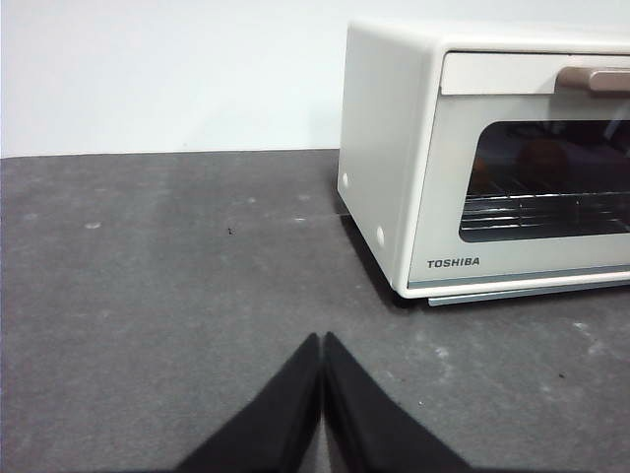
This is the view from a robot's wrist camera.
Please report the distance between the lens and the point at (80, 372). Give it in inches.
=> 11.8in
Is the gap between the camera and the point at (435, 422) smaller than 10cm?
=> no
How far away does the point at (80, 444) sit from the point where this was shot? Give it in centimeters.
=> 25.2cm
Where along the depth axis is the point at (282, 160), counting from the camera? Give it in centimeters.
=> 70.6cm
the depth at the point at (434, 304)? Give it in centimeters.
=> 35.1cm
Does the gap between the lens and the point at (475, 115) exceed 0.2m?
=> yes
